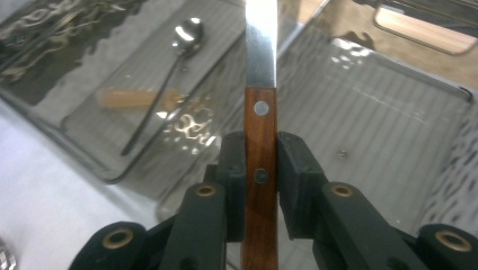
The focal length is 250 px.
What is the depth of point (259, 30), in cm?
9.0
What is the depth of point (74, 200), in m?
0.225
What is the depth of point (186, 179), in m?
0.224
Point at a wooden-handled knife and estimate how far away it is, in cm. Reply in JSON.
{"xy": [259, 244], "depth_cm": 8.3}
